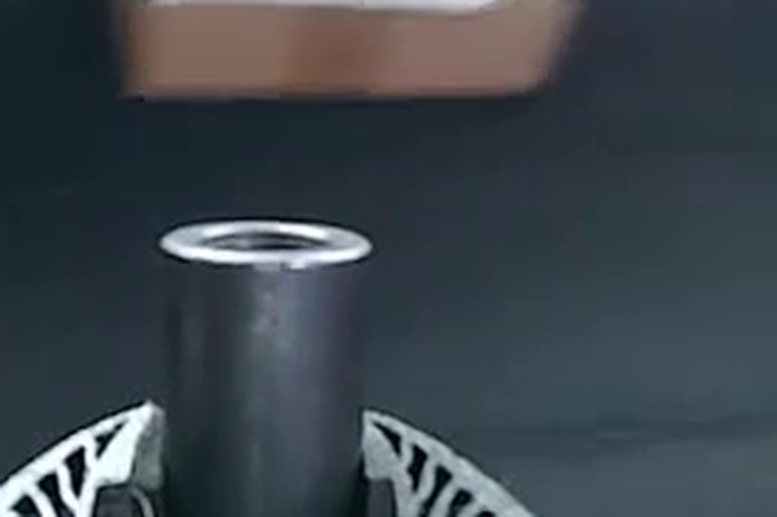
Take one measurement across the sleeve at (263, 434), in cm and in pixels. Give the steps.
Actual size ≈ 2.0 cm
Edge pixels: (164, 429), (362, 439)
Apparent size = sqrt((362 - 164)^2 + (439 - 429)^2) = 198 px
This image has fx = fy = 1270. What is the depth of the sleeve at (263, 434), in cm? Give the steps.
Distance = focal length * actual size / apparent size = 1270 * 2.0 / 198 = 12.8 cm
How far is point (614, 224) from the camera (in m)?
0.537
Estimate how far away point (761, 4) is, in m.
0.688
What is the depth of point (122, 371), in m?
0.430
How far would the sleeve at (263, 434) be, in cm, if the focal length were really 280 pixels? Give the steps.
Distance = focal length * actual size / apparent size = 280 * 2.0 / 198 = 2.8 cm
